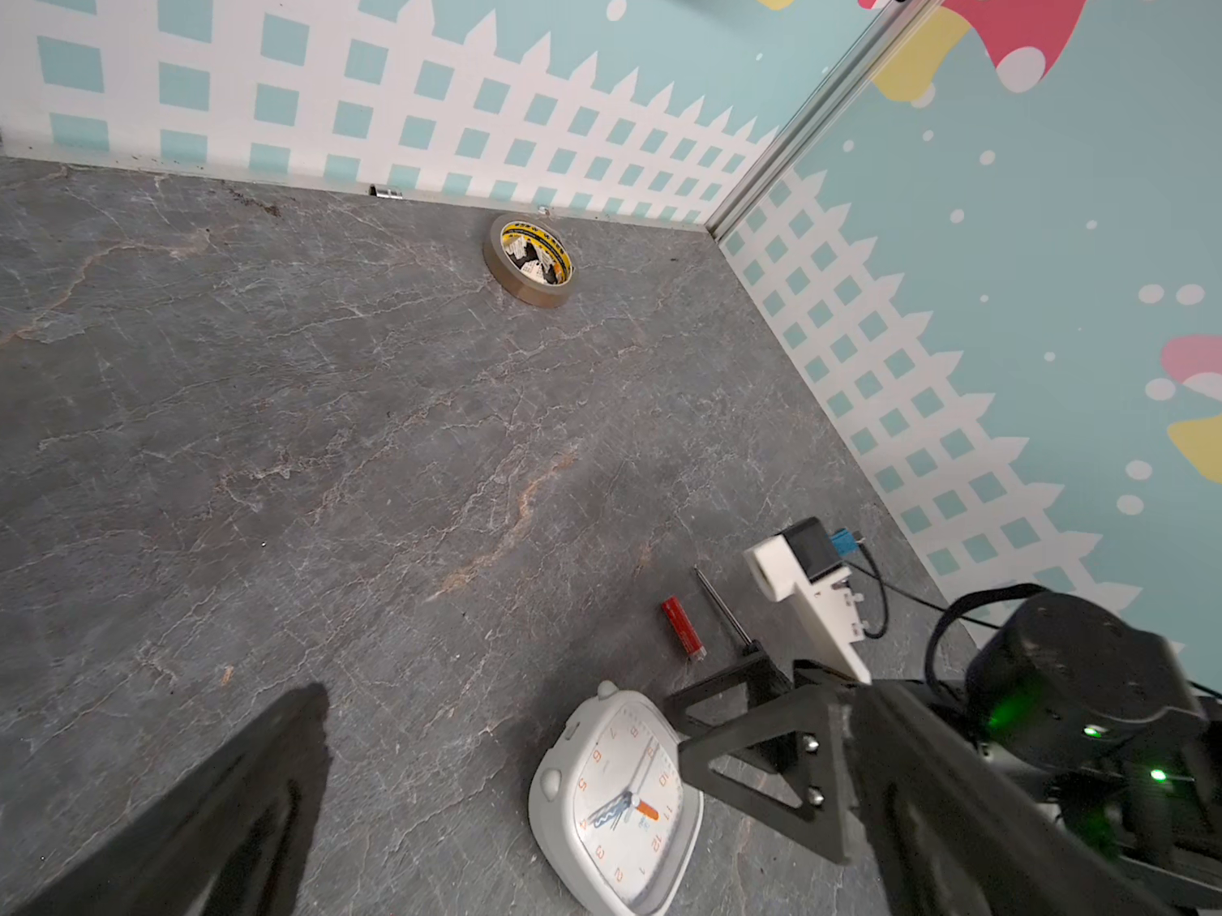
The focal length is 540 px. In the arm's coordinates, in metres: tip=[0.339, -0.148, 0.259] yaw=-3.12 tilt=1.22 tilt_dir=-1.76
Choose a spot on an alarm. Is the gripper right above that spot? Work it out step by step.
Alarm: at (615, 812)
Spot straight below the gripper: (327, 836)
Offset right in the image ~ 0.140 m
Offset up in the image ~ 0.013 m
Image right, in the arm's axes = (cos(yaw), sin(yaw)) = (cos(-3.12), sin(-3.12)) = (-1.000, -0.022)
Image up, in the arm's axes = (-sin(yaw), cos(yaw)) = (0.022, -1.000)
Move = offset right * image right + offset up * image up = 0.140 * (-1.000, -0.022) + 0.013 * (0.022, -1.000) = (-0.140, -0.016) m
Target = tip + move = (0.339, -0.148) + (-0.140, -0.016) = (0.199, -0.164) m
Length of the move = sqrt((-0.140)**2 + (-0.016)**2) = 0.141 m
Lined up (within 0.02 m)? 0.141 >= 0.02, so no
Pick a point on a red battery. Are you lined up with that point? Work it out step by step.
Red battery: at (669, 606)
Spot straight below the gripper: (327, 836)
Offset right in the image ~ 0.214 m
Offset up in the image ~ 0.145 m
Image right, in the arm's axes = (cos(yaw), sin(yaw)) = (cos(-3.12), sin(-3.12)) = (-1.000, -0.022)
Image up, in the arm's axes = (-sin(yaw), cos(yaw)) = (0.022, -1.000)
Move = offset right * image right + offset up * image up = 0.214 * (-1.000, -0.022) + 0.145 * (0.022, -1.000) = (-0.211, -0.150) m
Target = tip + move = (0.339, -0.148) + (-0.211, -0.150) = (0.128, -0.298) m
Length of the move = sqrt((-0.211)**2 + (-0.150)**2) = 0.259 m
Lined up (within 0.02 m)? 0.259 >= 0.02, so no
